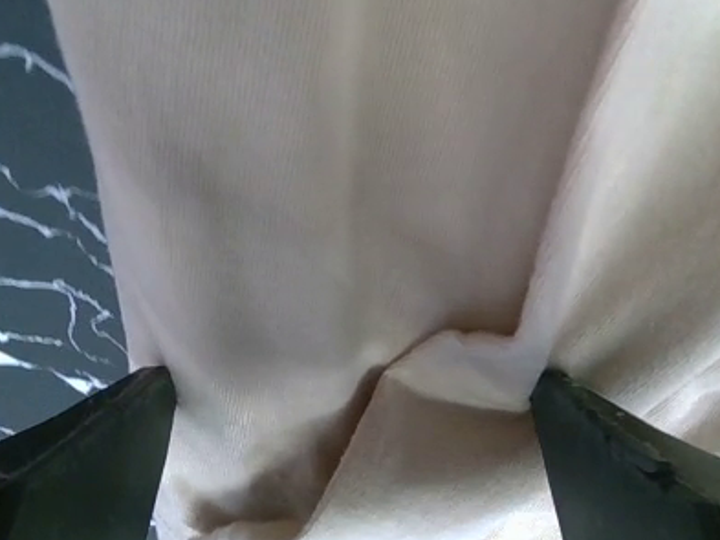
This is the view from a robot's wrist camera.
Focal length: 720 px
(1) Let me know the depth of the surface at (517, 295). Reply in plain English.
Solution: The surface at (517, 295) sits about 12.7 centimetres away.
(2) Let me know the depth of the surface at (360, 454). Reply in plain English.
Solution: The surface at (360, 454) sits about 14.4 centimetres away.
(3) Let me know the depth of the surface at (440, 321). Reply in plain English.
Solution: The surface at (440, 321) sits about 13.2 centimetres away.
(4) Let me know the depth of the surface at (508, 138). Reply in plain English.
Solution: The surface at (508, 138) sits about 11.0 centimetres away.
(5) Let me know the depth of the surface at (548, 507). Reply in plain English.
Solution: The surface at (548, 507) sits about 16.8 centimetres away.
